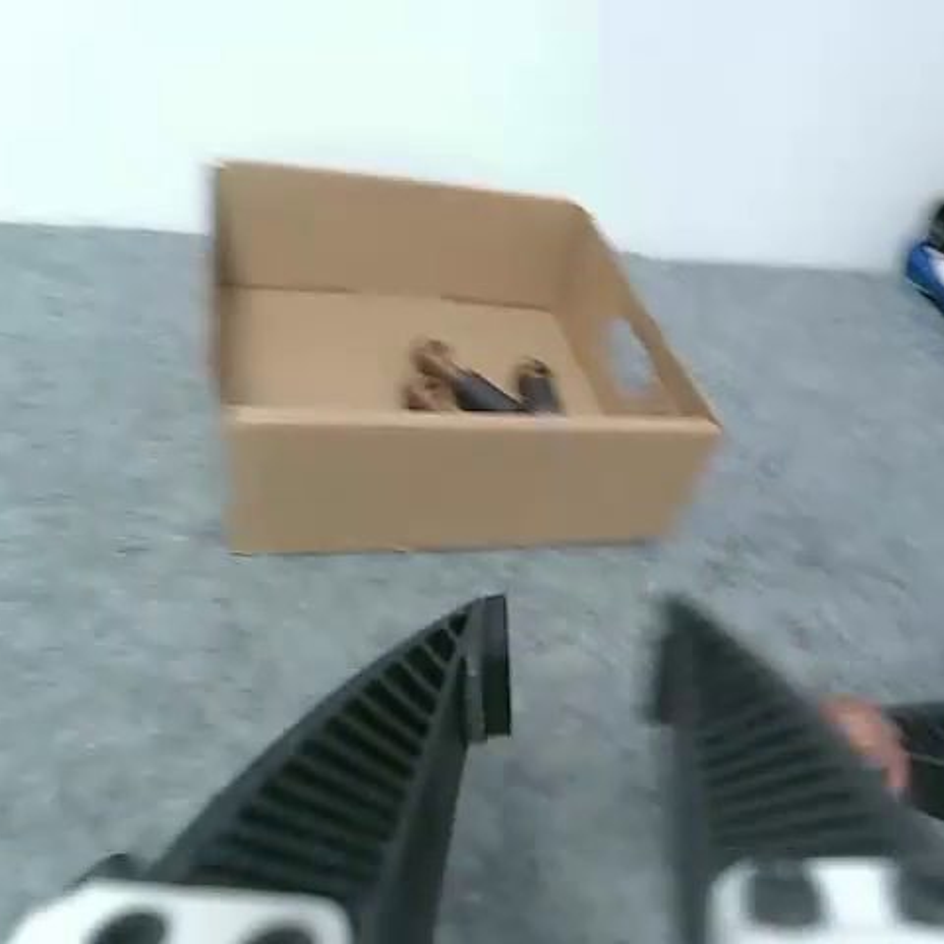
Depth of the box from the viewer? No need to be exact. Reply in plain English.
The photo places the box at a depth of 46 cm.
Is the box's width under 8.3 cm?
No.
